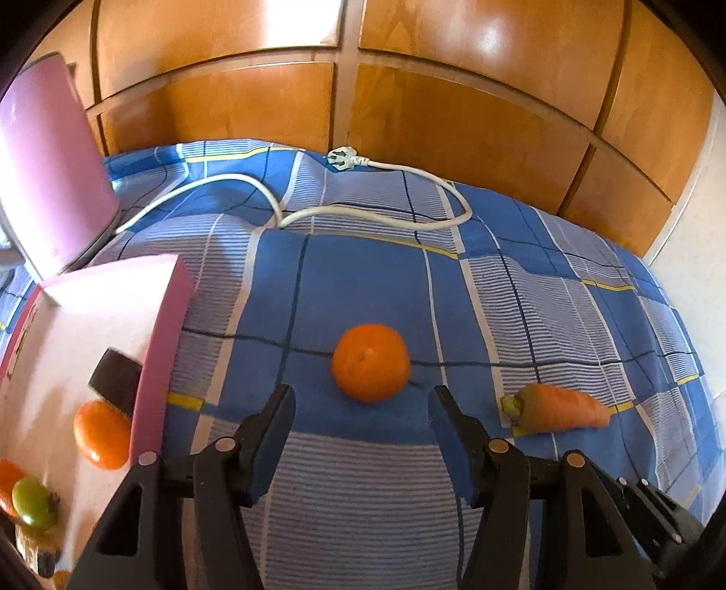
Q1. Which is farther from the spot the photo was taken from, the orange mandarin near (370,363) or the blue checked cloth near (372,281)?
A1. blue checked cloth

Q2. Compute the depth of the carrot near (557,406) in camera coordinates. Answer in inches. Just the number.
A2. 5.0

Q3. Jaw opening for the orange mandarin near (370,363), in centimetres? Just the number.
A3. 3.9

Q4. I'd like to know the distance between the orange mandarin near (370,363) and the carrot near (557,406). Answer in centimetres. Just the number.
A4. 11.5

